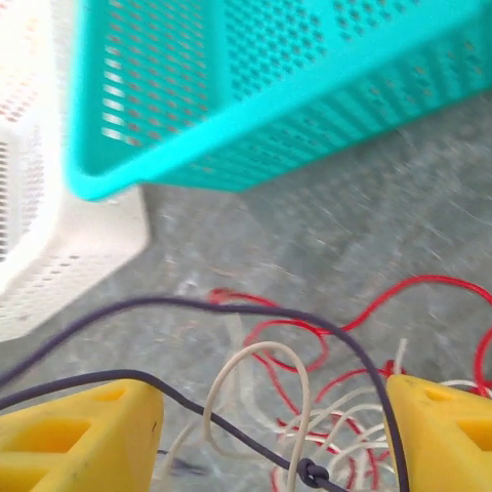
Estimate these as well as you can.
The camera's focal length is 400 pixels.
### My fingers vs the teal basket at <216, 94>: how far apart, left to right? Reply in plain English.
The lateral shift required before the jaws line up with the teal basket at <216, 94> is 43 mm left.

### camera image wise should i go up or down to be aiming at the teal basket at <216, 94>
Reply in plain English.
In my own camera frame, to point at the teal basket at <216, 94> I have to go up.

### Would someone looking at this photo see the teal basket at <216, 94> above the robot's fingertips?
Yes.

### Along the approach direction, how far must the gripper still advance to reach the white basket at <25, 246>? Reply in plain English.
The remaining forward travel before the fingers are even with the white basket at <25, 246> is 129 mm.

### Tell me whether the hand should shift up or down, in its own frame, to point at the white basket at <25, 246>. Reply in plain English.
For pointing at the white basket at <25, 246>, the required vertical shift in the tool frame is down.

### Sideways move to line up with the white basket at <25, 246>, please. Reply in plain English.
The TCP must translate sideways to align with the white basket at <25, 246>, by 137 mm left.

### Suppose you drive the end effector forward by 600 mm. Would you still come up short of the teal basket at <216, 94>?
No.

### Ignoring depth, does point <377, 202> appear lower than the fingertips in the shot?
No.

